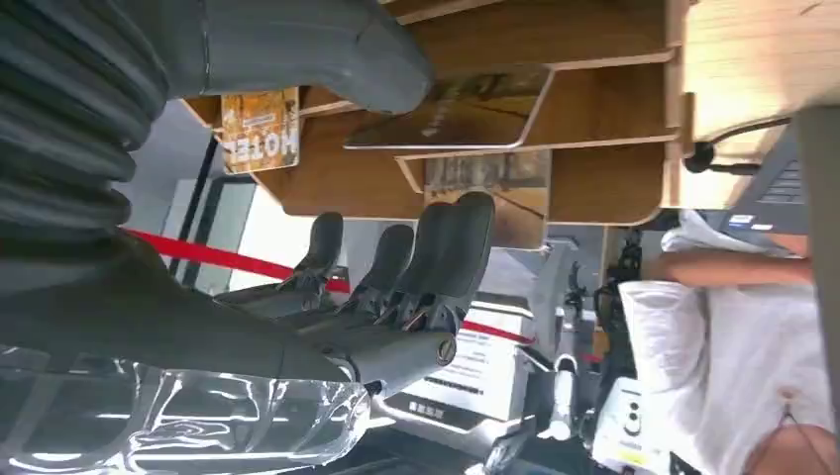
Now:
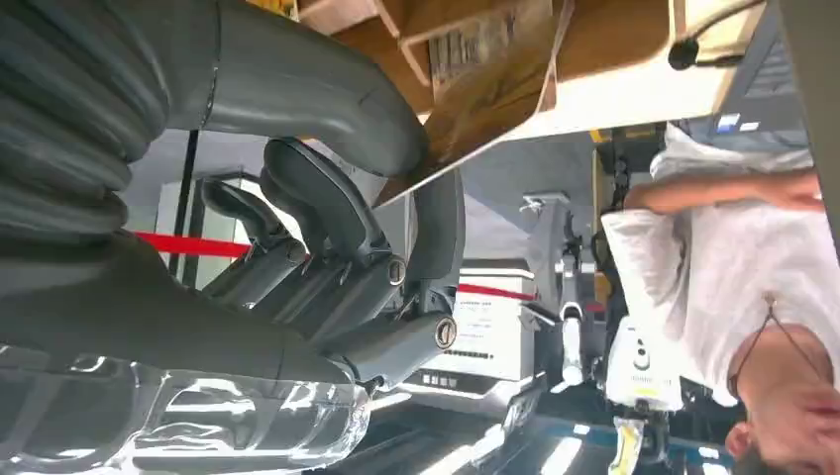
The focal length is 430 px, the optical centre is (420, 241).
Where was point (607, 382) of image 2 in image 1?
[594, 442]
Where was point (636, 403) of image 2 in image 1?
[622, 469]
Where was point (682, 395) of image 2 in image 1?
[671, 468]
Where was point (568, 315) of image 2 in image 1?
[562, 367]
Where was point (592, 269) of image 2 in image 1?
[592, 318]
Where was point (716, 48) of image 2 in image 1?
[733, 155]
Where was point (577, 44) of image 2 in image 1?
[576, 185]
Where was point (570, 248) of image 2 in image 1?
[572, 299]
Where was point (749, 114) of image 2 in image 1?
[762, 217]
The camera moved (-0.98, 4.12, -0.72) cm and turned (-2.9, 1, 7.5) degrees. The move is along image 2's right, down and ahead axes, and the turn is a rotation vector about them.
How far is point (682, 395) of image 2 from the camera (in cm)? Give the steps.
Match in image 1: (671, 468)
Lens distortion: small
Without the rotation = (671, 468) rotated by (2.9, -1, -7.5) degrees = (681, 406)
Disparity in y = 406 - 395 = 11 px
Pixels from centre = 406 - 241 = 165 px
Depth = (focal length × move down - pixels from centre × move ahead) / disparity = (430 × 4.12 - 165 × (-0.72)) / 11 = (1771.6 - (-118.8)) / 11 = 1890.4 / 11 = 171.9 cm
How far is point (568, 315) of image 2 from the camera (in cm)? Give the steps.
Match in image 1: (562, 367)
Lens distortion: small
Without the rotation = (562, 367) rotated by (2.9, -1, -7.5) degrees = (566, 324)
Disparity in y = 324 - 315 = 9 px, too small to triangulate
Depth ≈ 195.5 cm
